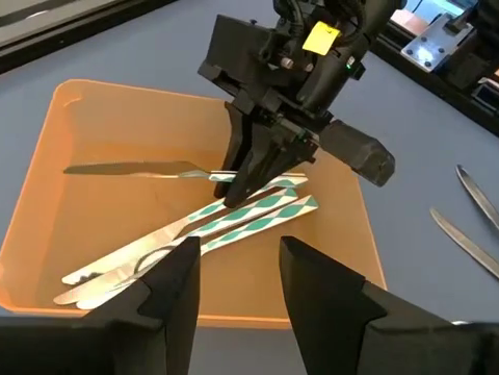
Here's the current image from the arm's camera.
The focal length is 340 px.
The answer for where the thin teal-and-white patterned-handled utensil seen at (298, 208) is vertically in the image relative to the brown tray seen at (113, 123) is down.
To place the thin teal-and-white patterned-handled utensil seen at (298, 208) at the brown tray seen at (113, 123), the robot would have to move it horizontally to the left in the image.
